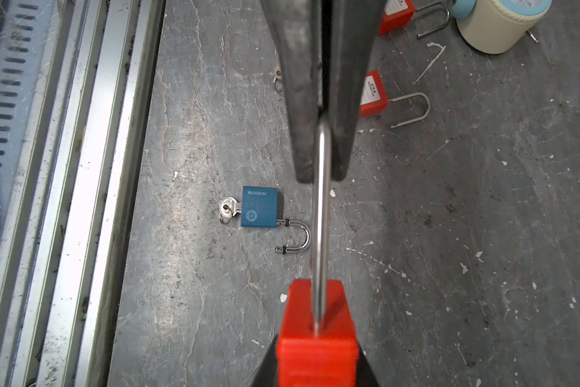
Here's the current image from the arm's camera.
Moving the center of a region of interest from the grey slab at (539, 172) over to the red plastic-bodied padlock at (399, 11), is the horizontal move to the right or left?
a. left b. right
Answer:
a.
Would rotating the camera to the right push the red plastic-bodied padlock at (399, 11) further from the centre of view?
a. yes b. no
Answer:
b.
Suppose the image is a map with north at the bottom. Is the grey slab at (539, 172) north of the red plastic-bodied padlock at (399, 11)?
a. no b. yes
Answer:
b.
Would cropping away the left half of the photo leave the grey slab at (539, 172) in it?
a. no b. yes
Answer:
b.
